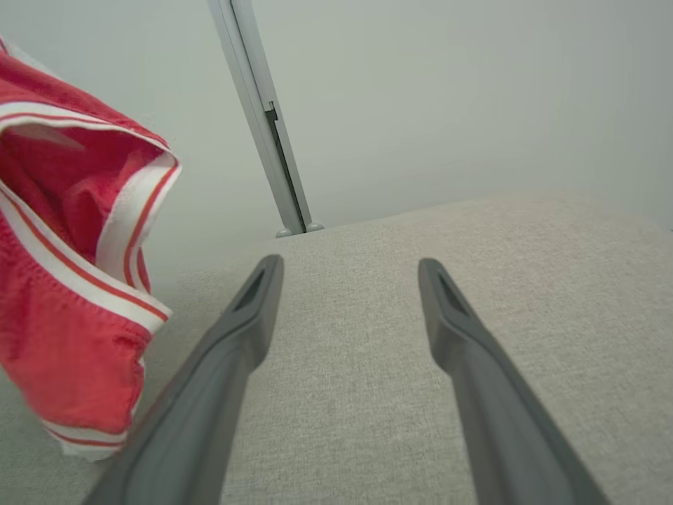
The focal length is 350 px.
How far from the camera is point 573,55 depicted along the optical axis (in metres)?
0.571

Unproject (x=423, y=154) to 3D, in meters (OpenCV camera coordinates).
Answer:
(0.175, -0.197, 0.674)

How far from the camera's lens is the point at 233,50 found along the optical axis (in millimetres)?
600

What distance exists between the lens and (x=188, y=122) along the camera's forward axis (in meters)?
0.661

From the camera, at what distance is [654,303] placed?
229 millimetres

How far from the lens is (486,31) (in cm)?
56.4

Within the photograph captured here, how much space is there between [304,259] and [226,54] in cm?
44.8

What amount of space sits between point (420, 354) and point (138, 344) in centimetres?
17.3

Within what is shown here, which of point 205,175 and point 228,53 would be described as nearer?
point 228,53

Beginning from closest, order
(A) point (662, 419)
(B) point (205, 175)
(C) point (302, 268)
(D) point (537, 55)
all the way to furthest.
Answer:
(A) point (662, 419) → (C) point (302, 268) → (D) point (537, 55) → (B) point (205, 175)

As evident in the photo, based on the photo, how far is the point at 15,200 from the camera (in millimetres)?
165

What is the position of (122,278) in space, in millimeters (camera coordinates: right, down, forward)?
(-127, 15, 208)

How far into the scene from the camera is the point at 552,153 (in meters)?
0.659

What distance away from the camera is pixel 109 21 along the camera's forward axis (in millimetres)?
586

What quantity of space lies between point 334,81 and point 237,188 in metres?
0.289

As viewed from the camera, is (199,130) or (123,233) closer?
(123,233)

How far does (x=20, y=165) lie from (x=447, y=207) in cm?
40.0
